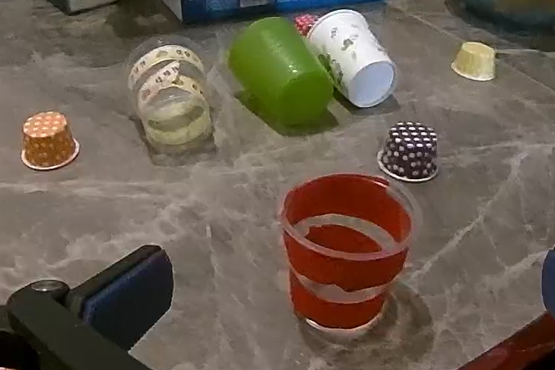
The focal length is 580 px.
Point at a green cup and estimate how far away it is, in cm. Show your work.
Position in the image: (272, 61)
Edge pixels: (248, 27), (313, 121)
Size in the image = sqrt((313 - 248)^2 + (121 - 27)^2) = 114 px
Actual size ≈ 10.1 cm
Distance = focal length * actual size / size in the image = 580 * 10.1 / 114 = 51.4 cm
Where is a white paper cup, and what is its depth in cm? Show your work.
Position in the image: (345, 44)
Edge pixels: (324, 14), (384, 99)
Size in the image = sqrt((384 - 324)^2 + (99 - 14)^2) = 104 px
Actual size ≈ 9.9 cm
Distance = focal length * actual size / size in the image = 580 * 9.9 / 104 = 55.2 cm
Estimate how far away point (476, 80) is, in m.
0.61
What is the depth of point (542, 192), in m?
0.45
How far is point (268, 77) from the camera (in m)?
0.47
